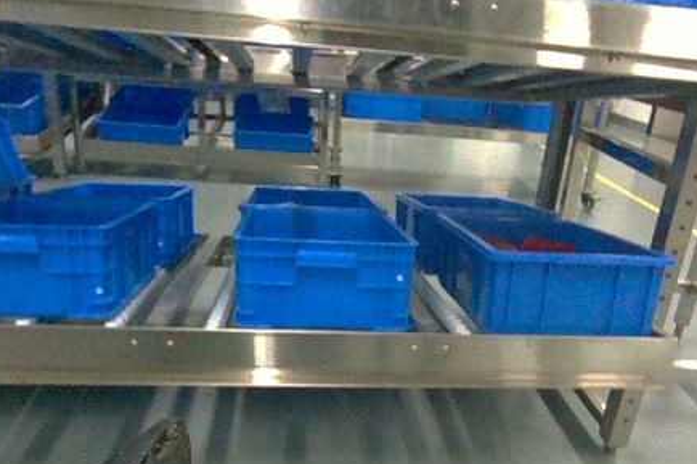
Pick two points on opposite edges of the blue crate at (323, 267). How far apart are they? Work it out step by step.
Actual size ≈ 31.2 cm
Edges: (236, 266), (411, 269)
Size in the image = √((411 − 236)² + (269 − 266)²) = 175 px
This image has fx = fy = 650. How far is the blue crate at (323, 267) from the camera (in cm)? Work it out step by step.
Depth = focal length × actual size ÷ size in the image = 650 × 31.2 ÷ 175 = 115.9 cm
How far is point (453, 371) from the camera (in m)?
1.184
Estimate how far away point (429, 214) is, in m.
1.601
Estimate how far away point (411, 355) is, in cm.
116.1
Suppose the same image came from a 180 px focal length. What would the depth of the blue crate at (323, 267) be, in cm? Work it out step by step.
Depth = focal length × actual size ÷ size in the image = 180 × 31.2 ÷ 175 = 32.1 cm
